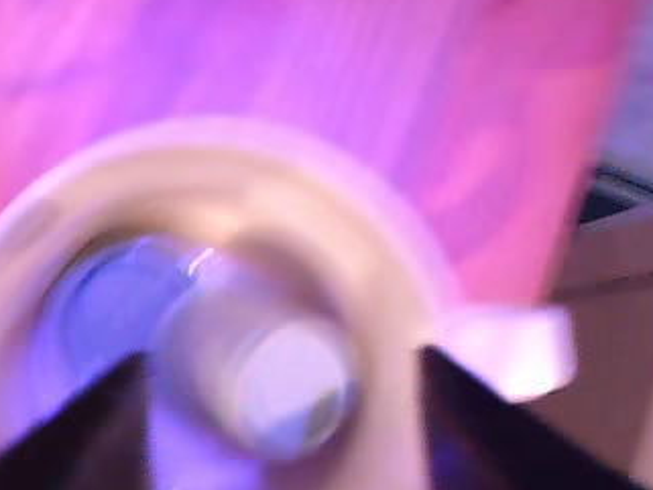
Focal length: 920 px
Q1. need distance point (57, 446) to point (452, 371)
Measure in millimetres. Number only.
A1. 51

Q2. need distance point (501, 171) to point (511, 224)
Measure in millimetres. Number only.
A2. 14

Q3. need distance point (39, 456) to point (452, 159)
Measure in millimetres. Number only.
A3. 166

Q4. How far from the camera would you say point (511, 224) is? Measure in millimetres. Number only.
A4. 248

